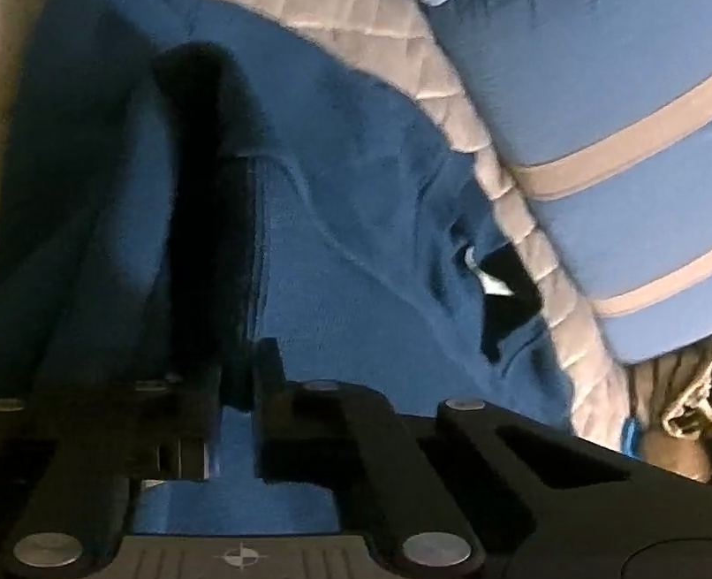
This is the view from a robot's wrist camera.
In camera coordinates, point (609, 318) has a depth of 27 in.
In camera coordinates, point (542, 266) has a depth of 23 in.
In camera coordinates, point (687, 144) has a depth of 20 in.
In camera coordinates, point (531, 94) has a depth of 18 in.
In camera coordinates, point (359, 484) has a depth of 3 in.
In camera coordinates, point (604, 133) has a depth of 19 in.
